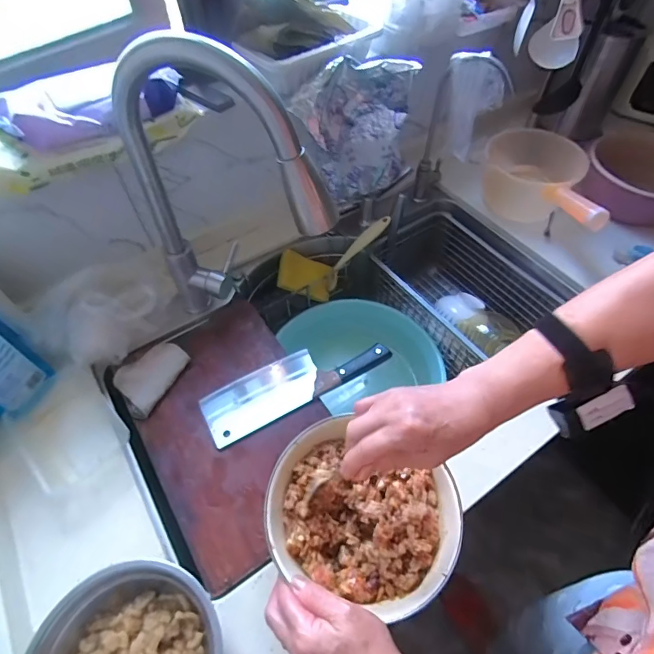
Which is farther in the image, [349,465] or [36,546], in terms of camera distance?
[36,546]

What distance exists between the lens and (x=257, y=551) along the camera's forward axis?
1.613ft

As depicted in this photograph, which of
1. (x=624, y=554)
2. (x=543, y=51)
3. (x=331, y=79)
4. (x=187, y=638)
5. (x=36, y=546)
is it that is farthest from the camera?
(x=624, y=554)

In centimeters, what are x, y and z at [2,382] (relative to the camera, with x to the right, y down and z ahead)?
(-42.1, 7.2, 53.3)

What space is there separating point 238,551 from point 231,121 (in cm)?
60.5

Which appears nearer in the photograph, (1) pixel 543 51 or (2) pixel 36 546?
(2) pixel 36 546

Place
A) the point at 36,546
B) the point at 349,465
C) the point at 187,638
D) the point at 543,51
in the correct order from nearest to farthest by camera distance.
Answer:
1. the point at 349,465
2. the point at 187,638
3. the point at 36,546
4. the point at 543,51

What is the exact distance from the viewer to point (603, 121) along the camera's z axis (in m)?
0.962

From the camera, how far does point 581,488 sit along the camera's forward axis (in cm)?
122.5

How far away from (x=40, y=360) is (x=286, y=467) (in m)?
0.406

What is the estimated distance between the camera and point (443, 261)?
949 millimetres

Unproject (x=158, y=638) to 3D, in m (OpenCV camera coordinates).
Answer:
(-0.169, 0.314, 0.415)

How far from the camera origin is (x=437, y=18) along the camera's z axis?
2.236 feet

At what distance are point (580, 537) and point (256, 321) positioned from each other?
1156 millimetres

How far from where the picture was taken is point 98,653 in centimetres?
41.5

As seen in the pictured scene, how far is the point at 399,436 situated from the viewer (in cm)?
33.3

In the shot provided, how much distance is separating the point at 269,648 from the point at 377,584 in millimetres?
132

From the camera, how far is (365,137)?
708 mm

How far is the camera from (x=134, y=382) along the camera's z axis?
0.624 meters

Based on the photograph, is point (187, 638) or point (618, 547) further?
point (618, 547)

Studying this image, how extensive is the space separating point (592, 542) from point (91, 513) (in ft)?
4.271

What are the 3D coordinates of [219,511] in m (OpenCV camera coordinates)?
(-0.137, 0.235, 0.524)

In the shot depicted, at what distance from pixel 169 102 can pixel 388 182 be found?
42.8cm
